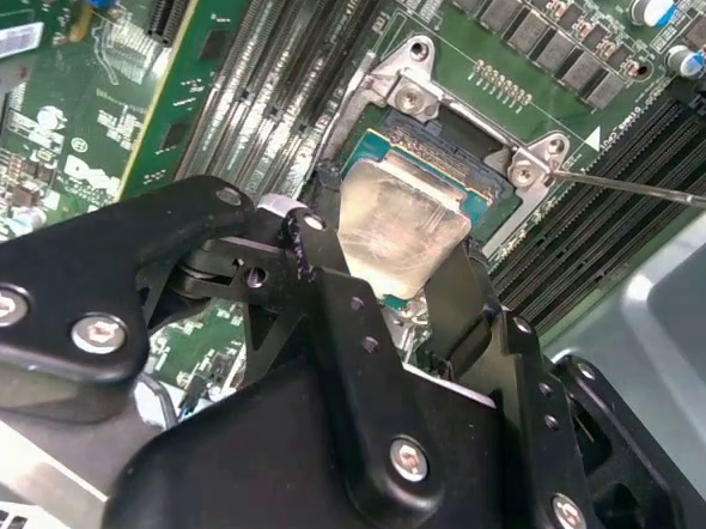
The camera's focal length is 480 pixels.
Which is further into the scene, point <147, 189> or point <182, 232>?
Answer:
point <147, 189>
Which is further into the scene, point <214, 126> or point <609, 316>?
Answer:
point <609, 316>
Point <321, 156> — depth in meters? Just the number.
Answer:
0.162
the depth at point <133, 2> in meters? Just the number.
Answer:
0.139
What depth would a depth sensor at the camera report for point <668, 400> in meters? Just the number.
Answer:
0.151
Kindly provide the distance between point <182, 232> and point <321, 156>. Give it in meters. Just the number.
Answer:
0.083
